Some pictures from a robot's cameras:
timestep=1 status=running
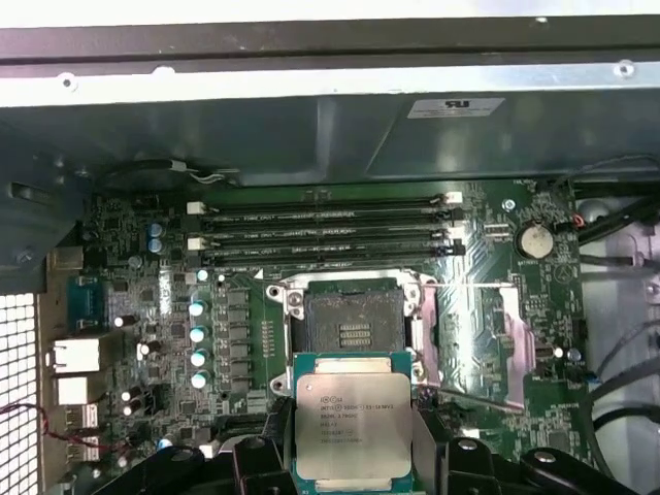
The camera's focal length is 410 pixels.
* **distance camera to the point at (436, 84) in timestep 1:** 3.9 in
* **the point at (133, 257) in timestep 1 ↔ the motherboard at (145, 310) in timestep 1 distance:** 1.3 in
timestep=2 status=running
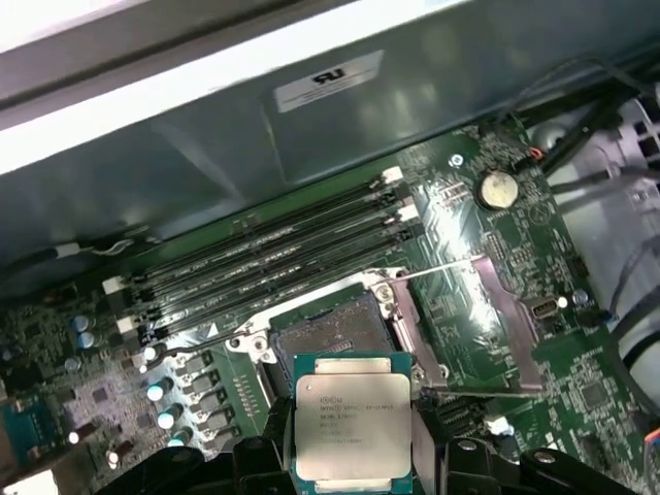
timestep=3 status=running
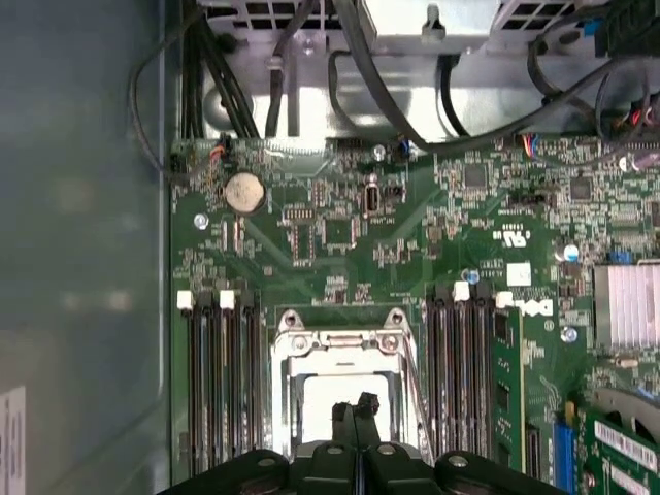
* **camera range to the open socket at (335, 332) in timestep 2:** 8.4 in
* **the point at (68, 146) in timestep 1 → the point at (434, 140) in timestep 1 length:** 5.9 in
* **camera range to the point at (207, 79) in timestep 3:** 9.3 in
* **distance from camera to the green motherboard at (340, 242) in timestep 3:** 8.6 in
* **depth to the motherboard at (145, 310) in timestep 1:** 9.5 in
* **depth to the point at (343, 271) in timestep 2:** 8.6 in
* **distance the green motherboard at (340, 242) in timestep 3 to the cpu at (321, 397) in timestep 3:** 3.2 in
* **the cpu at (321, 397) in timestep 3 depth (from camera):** 8.1 in
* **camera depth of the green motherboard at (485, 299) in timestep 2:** 8.7 in
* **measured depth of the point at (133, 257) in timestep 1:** 9.5 in
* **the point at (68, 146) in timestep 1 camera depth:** 6.3 in
